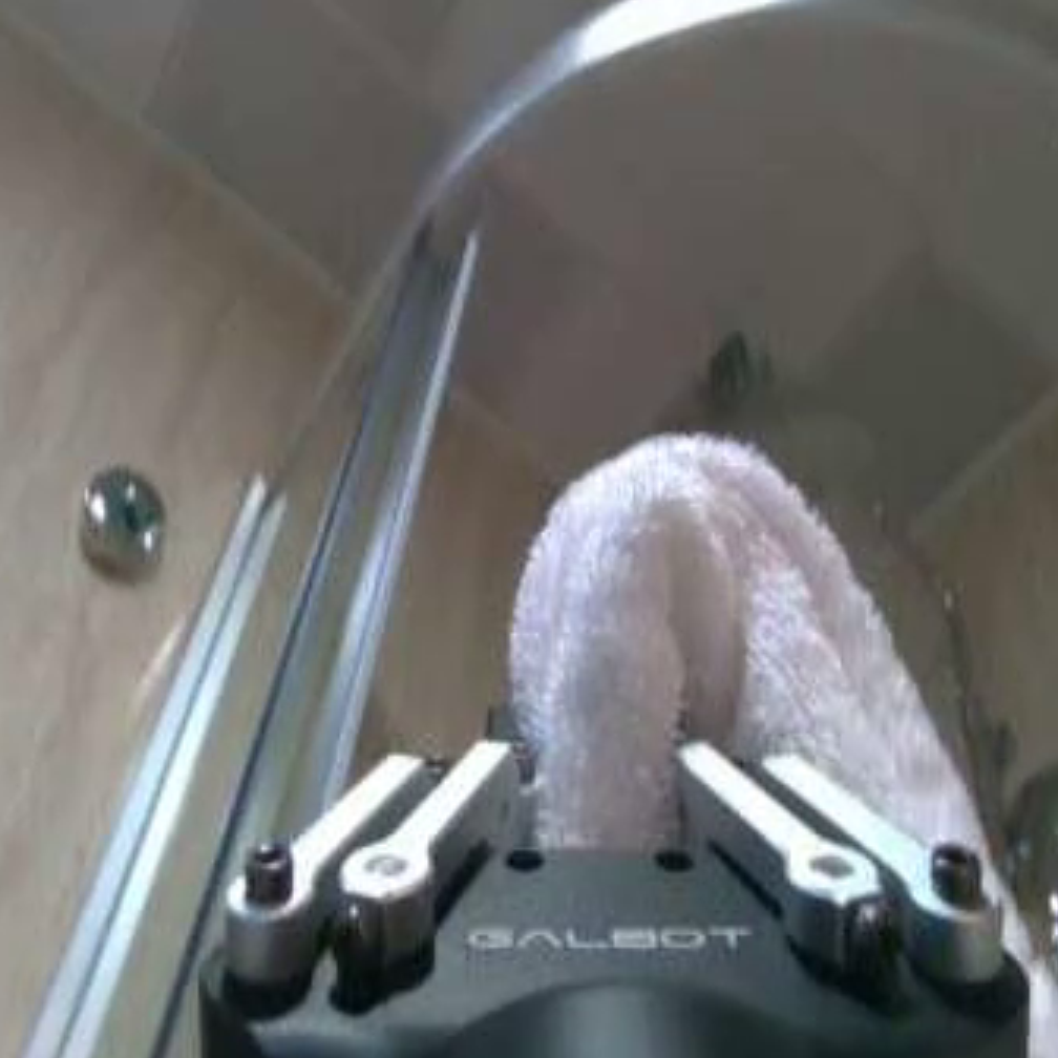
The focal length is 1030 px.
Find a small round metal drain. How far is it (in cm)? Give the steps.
Location: (118, 505)
Endpoints: (79, 517), (163, 529)
Span in pixels = √((163 − 79)² + (529 − 517)²) = 85 px
Actual span ≈ 9.0 cm
Distance from the camera = focal length × actual span ÷ span in pixels = 1030 × 9.0 ÷ 85 = 109.1 cm
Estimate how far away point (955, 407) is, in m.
1.437
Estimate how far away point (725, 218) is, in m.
1.365
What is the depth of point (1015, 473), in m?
1.445
